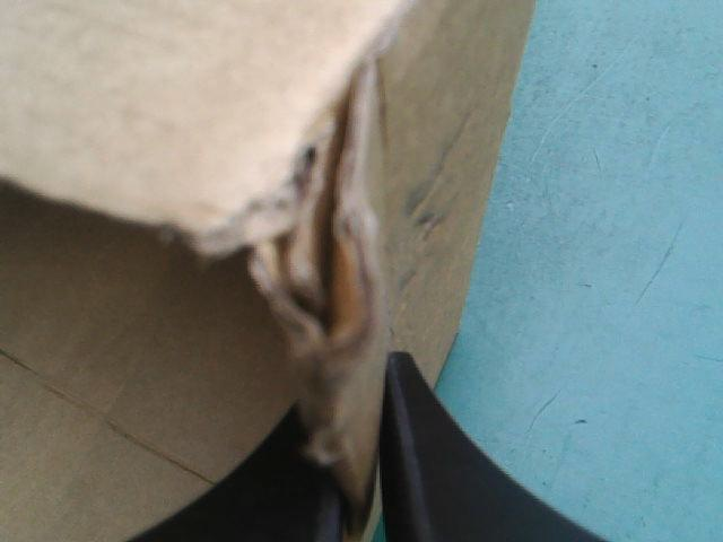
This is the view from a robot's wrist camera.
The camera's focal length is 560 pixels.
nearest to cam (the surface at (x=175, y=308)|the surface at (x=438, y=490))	The surface at (x=438, y=490).
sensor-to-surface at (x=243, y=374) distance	20.1 centimetres.
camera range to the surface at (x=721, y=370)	21.5 centimetres.
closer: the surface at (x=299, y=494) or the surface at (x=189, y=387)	The surface at (x=299, y=494).
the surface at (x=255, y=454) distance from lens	8.0 centimetres.
